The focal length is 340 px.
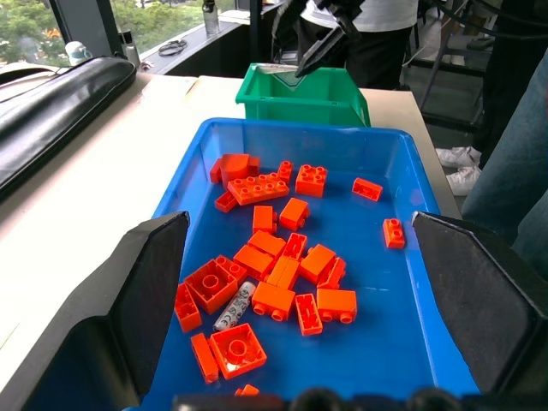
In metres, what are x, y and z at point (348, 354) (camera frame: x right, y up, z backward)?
(0.050, -0.098, -0.229)

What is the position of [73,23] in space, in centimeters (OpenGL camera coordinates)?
(-54.1, 50.5, -89.4)

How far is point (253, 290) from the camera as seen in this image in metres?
0.254

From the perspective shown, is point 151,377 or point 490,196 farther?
point 490,196

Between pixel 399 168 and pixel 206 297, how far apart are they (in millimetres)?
224

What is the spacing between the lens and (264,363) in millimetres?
222

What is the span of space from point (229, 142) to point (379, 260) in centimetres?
20.0

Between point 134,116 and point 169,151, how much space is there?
128 millimetres

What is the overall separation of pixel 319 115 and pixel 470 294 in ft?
1.086

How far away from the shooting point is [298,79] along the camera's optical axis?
456 millimetres

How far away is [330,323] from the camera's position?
0.245 m

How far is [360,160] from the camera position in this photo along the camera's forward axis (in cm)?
37.3

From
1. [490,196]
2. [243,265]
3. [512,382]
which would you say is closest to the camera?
[512,382]

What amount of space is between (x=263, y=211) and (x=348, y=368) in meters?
0.149

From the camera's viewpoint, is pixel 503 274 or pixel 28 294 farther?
pixel 28 294

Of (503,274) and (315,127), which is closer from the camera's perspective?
(503,274)

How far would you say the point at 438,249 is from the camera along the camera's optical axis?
84 mm

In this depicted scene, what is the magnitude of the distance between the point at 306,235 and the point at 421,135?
0.253 m

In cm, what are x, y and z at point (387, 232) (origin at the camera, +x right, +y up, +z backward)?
(10.3, -2.1, -30.6)

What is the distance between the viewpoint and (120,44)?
96.5 cm

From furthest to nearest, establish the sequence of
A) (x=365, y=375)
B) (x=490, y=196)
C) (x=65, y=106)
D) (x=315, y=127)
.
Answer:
(x=490, y=196) → (x=65, y=106) → (x=315, y=127) → (x=365, y=375)

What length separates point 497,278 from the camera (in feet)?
0.208

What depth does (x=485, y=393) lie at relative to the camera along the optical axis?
0.063m
